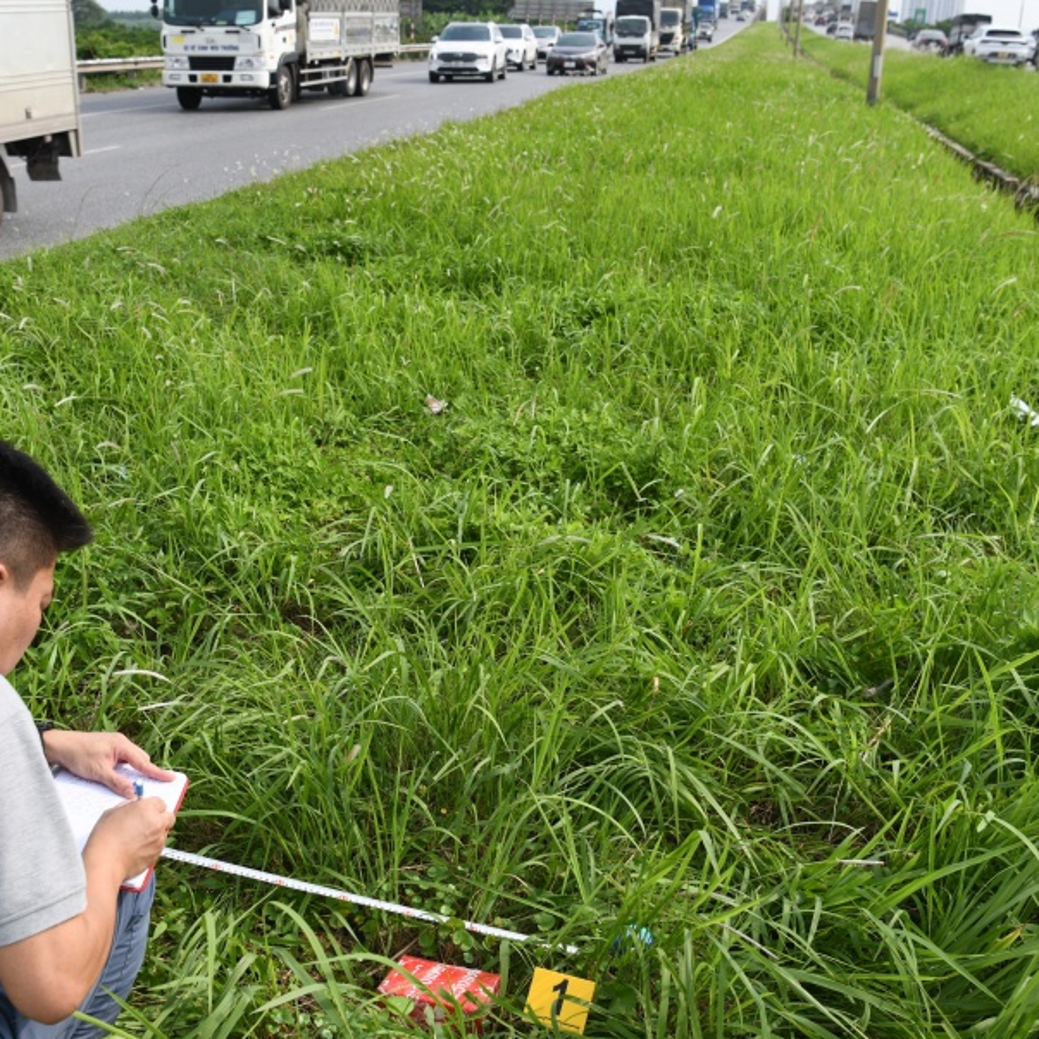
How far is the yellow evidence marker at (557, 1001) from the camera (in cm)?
252.5
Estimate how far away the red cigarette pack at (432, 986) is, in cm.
263.5
